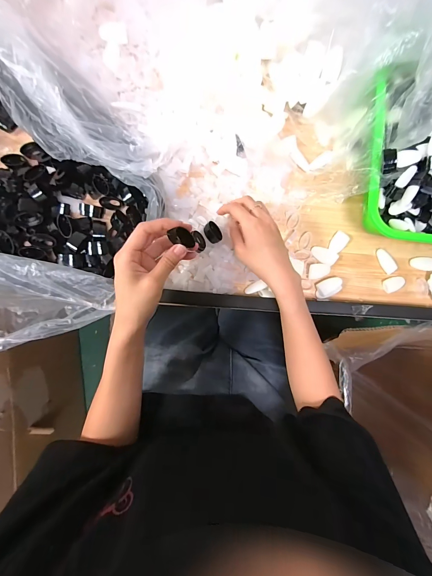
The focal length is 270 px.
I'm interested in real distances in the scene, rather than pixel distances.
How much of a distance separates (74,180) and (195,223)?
0.186 m

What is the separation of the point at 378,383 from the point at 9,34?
0.966 metres

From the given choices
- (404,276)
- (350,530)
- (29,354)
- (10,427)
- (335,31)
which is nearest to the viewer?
(350,530)

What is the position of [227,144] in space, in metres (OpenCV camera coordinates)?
(0.022, -0.242, 0.459)

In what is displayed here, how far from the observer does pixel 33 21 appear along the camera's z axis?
36.1 cm

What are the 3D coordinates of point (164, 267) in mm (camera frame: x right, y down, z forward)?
(-58, -23, 316)

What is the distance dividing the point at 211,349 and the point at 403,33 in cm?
56.5

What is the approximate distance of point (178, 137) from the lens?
17.85 inches

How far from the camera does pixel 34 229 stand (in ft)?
1.362

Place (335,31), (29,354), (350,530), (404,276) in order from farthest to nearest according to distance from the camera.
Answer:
(29,354) → (404,276) → (335,31) → (350,530)

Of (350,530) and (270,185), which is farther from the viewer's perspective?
(270,185)

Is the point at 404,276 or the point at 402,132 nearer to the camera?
the point at 402,132

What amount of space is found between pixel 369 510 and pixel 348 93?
1.860ft

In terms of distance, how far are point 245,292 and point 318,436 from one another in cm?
22.7

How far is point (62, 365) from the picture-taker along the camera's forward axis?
81.5 cm

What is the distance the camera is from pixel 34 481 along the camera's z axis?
1.036 feet

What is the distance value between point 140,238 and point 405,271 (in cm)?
46.5

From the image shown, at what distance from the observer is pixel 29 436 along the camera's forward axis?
643 millimetres

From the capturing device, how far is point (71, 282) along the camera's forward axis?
0.391 metres

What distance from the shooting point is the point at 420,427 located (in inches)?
23.81

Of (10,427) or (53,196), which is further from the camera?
(10,427)

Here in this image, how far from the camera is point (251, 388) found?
0.466 metres

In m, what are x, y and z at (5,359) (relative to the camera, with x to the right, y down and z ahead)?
(-0.459, 0.157, 0.628)
